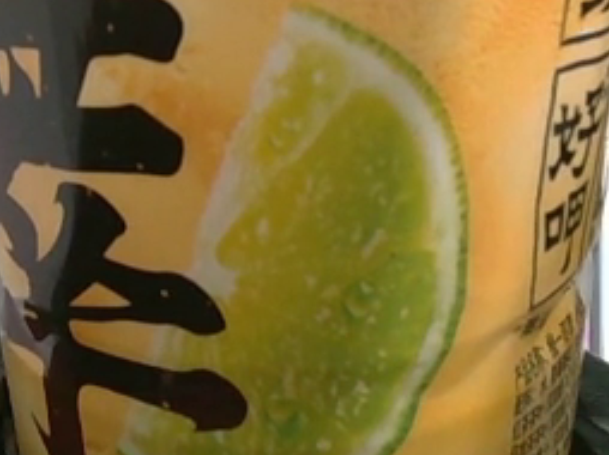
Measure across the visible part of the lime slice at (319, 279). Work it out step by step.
Actual size ≈ 1.9 cm
Edges: (199, 236), (453, 328)
Size in pixels = √((453 - 199)² + (328 - 236)²) = 270 px
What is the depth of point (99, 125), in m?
0.060
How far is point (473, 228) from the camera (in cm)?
6.3
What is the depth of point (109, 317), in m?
0.066
